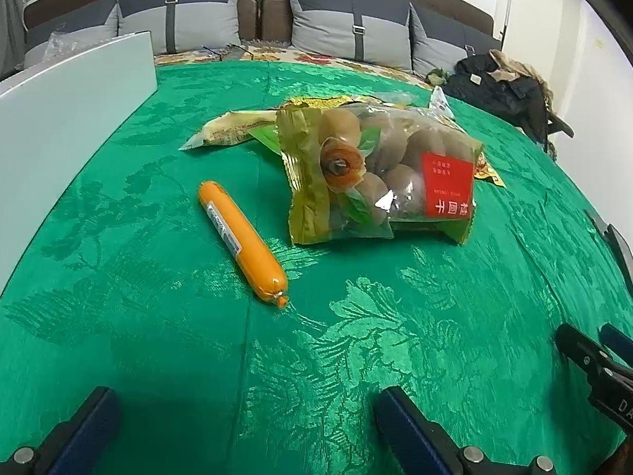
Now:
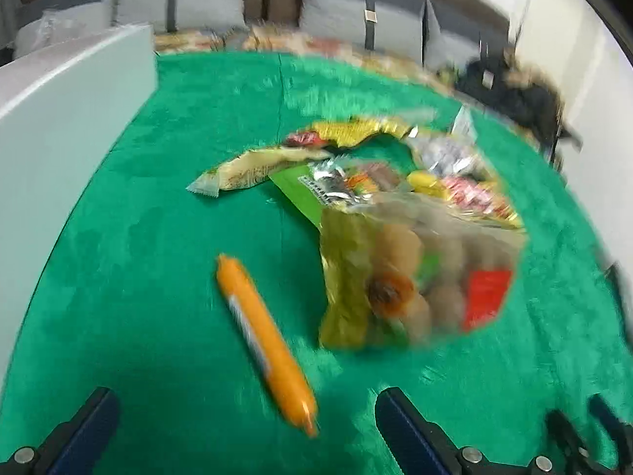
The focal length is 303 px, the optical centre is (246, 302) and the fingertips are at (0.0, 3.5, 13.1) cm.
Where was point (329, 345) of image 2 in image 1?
[302, 243]
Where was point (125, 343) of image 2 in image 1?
[114, 250]
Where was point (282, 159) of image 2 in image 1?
[259, 119]
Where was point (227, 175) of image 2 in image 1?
[211, 130]
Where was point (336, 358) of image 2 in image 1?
[310, 254]
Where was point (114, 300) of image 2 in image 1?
[108, 224]
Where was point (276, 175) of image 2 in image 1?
[255, 132]
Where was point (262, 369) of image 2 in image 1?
[233, 250]
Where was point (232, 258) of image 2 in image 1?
[211, 181]
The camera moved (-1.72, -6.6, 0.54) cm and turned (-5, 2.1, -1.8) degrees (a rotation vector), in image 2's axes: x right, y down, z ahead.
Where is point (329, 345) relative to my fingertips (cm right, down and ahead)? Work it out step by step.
Match in image 1: (302, 243)
Lens distortion: small
With the camera's turn undone = (302, 243) rotated by (5, -2.1, 1.8) degrees = (294, 217)
Parallax in y = 217 − 345 = -128 px
Pixels from centre = 217 − 302 = -85 px
Depth = (focal length × move down − pixels from centre × move ahead) / parallax = (303 × (-6.6) − (-85) × 0.54) / (-128) = (-1999.8 − (-45.9)) / (-128) = -1953.9 / (-128) = 15.3 cm
Right of the camera ≈ 4.3 cm
Down from the camera ≈ 2.3 cm
From the fingertips = (right, down, depth) − fingertips = (4.3, 2.3, 15.3) − (0.0, 3.5, 13.1) = (4.3, -1.2, 2.2) cm
Between the fingers? no
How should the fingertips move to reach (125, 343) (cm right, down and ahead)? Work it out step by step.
Match in image 1: (114, 250)
Lens distortion: small
With the camera's turn undone = (114, 250) rotated by (5, -2.1, 1.8) degrees = (100, 217)
Parallax in y = 217 − 343 = -126 px
Pixels from centre = 217 − 302 = -85 px
Depth = (focal length × move down − pixels from centre × move ahead) / parallax = (303 × (-6.6) − (-85) × 0.54) / (-126) = (-1999.8 − (-45.9)) / (-126) = -1953.9 / (-126) = 15.5 cm
Right of the camera ≈ -6.6 cm
Down from the camera ≈ 2.3 cm
From the fingertips = (right, down, depth) − fingertips = (-6.6, 2.3, 15.5) − (0.0, 3.5, 13.1) = (-6.6, -1.2, 2.4) cm
Between the fingers? no
